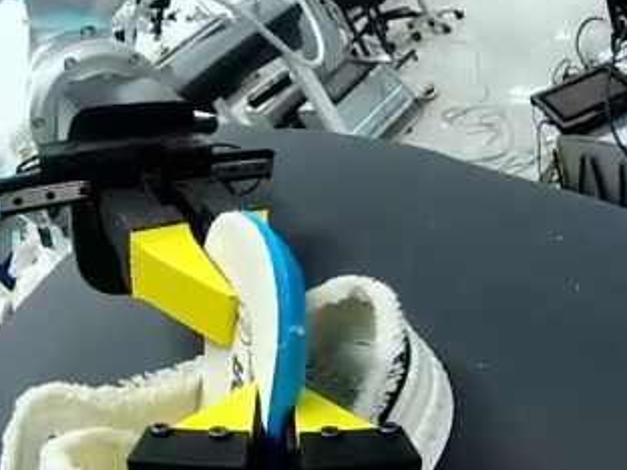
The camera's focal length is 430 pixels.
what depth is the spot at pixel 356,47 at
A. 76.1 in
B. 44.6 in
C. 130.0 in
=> A
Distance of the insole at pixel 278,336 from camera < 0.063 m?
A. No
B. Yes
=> A
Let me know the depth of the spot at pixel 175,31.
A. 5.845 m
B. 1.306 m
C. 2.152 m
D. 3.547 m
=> D
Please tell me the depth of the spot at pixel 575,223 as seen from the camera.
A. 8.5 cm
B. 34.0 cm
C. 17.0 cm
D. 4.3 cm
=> C
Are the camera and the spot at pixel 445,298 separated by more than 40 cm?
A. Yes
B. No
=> B
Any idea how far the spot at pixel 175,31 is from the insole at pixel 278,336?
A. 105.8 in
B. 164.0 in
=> B
